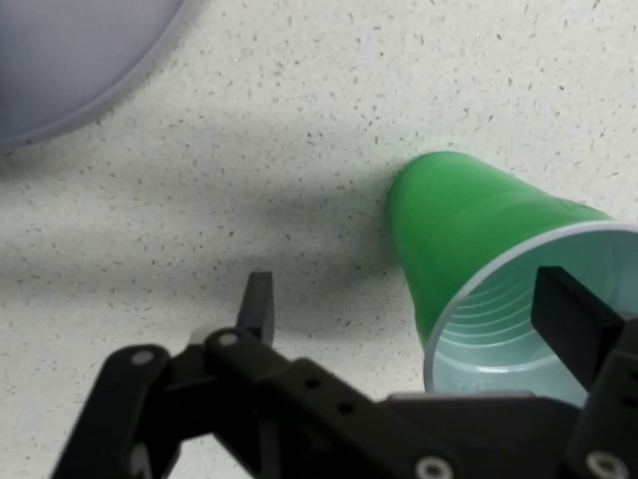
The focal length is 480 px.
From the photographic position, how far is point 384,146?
0.242 m

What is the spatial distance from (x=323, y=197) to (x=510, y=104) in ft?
0.339

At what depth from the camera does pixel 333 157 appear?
241mm

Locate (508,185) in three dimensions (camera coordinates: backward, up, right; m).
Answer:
(-0.185, 0.021, 0.072)

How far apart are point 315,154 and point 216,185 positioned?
5.1 cm

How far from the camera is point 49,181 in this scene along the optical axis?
0.746ft

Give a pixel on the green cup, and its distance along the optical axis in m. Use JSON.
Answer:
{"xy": [454, 220], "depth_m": 0.176}

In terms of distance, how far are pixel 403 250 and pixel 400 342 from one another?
112mm

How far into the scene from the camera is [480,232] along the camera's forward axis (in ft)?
0.514

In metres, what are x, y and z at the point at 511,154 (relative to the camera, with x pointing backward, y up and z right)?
(-0.253, 0.044, 0.100)

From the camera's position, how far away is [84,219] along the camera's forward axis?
23.8 centimetres

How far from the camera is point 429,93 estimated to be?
0.761 feet

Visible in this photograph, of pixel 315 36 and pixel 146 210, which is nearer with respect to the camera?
pixel 315 36

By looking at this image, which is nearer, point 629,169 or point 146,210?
point 146,210

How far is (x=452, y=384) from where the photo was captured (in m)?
0.187

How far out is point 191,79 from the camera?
21.4 cm

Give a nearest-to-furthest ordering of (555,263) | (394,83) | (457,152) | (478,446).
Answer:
1. (478,446)
2. (555,263)
3. (394,83)
4. (457,152)

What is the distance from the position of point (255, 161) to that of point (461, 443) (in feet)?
0.584
